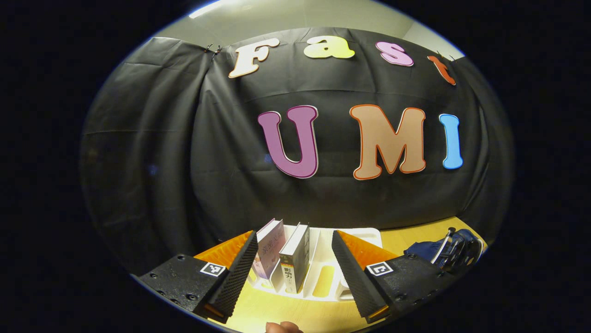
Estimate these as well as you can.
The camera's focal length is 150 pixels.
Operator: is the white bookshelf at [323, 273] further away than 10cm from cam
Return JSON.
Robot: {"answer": true}
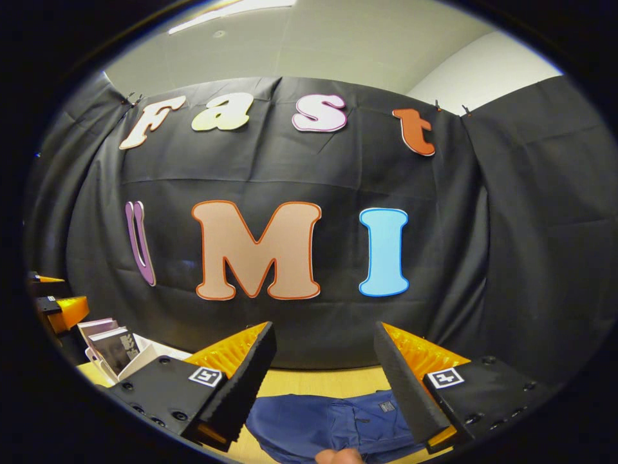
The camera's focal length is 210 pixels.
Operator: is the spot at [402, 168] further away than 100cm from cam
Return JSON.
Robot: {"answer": false}
